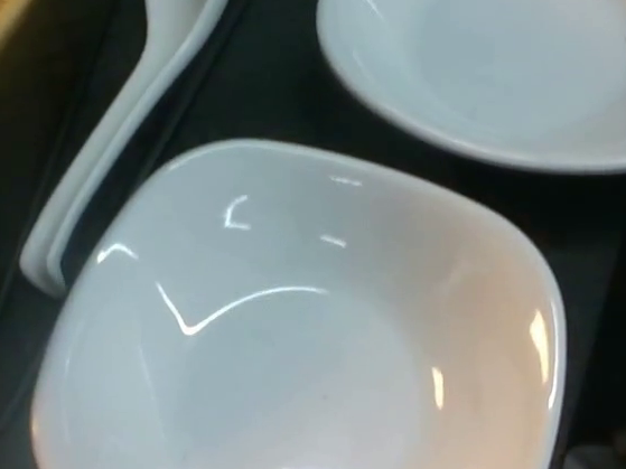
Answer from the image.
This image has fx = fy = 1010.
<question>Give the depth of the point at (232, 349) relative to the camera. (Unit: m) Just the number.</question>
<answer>0.297</answer>
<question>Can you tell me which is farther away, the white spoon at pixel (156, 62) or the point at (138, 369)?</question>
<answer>white spoon at pixel (156, 62)</answer>
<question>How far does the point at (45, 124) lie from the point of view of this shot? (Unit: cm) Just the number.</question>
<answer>33.7</answer>
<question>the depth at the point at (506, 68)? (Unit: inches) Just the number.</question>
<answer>13.8</answer>
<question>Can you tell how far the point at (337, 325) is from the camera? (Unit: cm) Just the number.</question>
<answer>30.2</answer>
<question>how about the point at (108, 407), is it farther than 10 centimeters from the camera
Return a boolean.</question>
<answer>True</answer>
